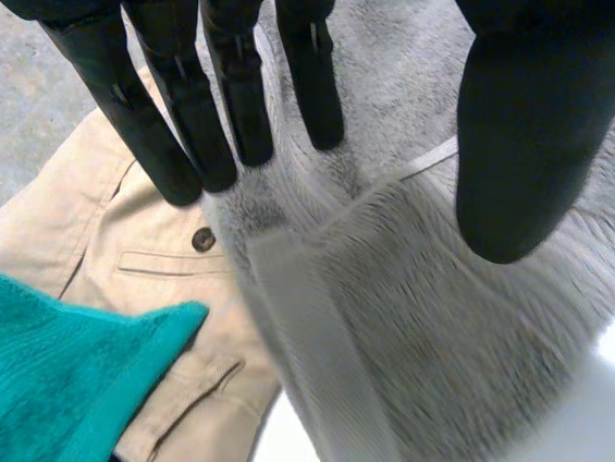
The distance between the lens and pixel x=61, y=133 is 54.7 centimetres.
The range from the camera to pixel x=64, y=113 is 54.0 centimetres.
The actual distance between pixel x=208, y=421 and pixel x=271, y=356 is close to 3.4 centimetres.
